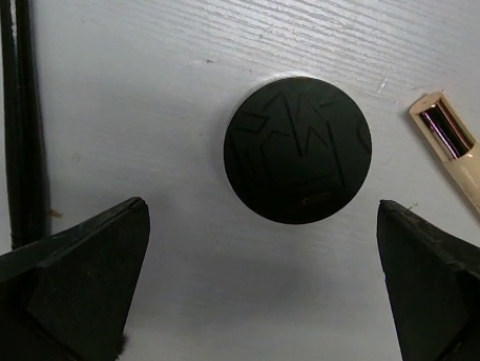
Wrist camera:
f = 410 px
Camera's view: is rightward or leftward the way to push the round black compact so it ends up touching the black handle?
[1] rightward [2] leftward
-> [2] leftward
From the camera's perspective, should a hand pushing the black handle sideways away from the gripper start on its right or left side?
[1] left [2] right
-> [2] right
